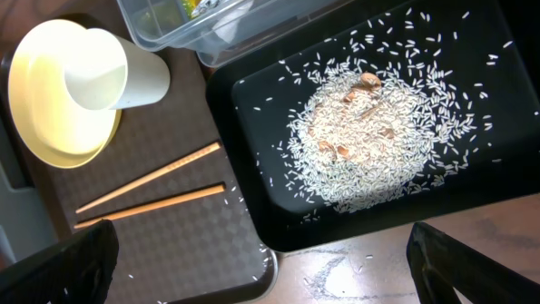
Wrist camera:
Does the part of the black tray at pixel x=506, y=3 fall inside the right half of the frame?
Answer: Yes.
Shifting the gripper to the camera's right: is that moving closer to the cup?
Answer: No.
